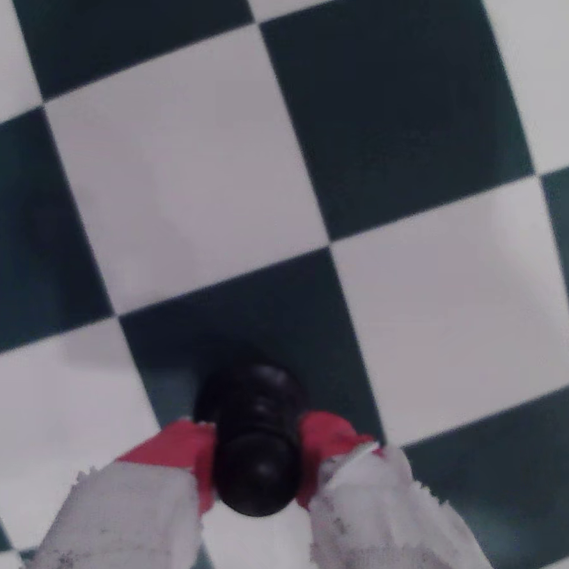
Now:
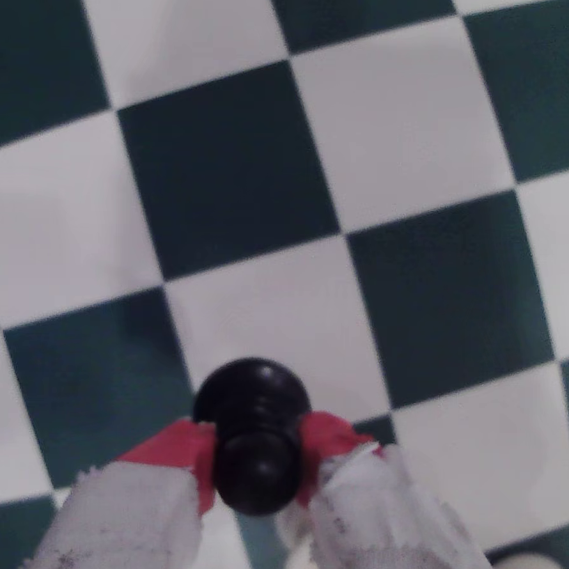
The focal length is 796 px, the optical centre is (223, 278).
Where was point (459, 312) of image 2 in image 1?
[512, 513]
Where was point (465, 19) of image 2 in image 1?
[536, 186]
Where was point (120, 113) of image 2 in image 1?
[127, 324]
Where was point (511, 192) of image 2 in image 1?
out of view
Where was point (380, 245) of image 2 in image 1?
[433, 458]
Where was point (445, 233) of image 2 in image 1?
[503, 437]
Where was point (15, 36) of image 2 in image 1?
out of view
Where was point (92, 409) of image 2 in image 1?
out of view
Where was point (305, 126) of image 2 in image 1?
[349, 333]
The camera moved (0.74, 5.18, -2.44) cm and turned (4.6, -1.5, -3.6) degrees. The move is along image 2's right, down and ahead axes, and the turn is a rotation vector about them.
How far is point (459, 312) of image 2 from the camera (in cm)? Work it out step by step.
In image 1: (512, 513)
Lens distortion: too large to triangulate
Estimated depth ≈ 15.3 cm
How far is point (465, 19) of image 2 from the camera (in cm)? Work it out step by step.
In image 1: (536, 186)
Lens distortion: too large to triangulate
Estimated depth ≈ 15.0 cm
